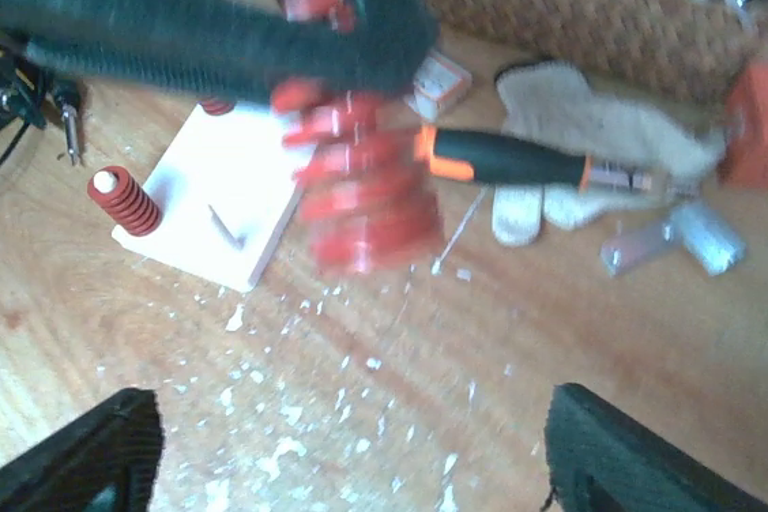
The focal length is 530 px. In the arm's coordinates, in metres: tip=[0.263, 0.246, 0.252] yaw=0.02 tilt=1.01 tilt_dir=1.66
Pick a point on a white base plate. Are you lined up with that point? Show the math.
White base plate: at (225, 162)
Spot straight below the gripper: (408, 499)
Gap right in the image ≈ -0.131 m
Gap up in the image ≈ 0.236 m
Image right, in the arm's axes = (cos(yaw), sin(yaw)) = (cos(0.02), sin(0.02)) = (1.000, 0.020)
Image up, in the arm's axes = (-sin(yaw), cos(yaw)) = (-0.020, 1.000)
Move = gap right × image right + gap up × image up = -0.131 × (1.000, 0.020) + 0.236 × (-0.020, 1.000) = (-0.136, 0.233) m
Goal = tip + move = (0.263, 0.246) + (-0.136, 0.233) = (0.127, 0.479) m
Distance to move = √((-0.136)² + 0.233²) = 0.270 m
Lined up (within 0.02 m)? 0.270 ≥ 0.02, so no
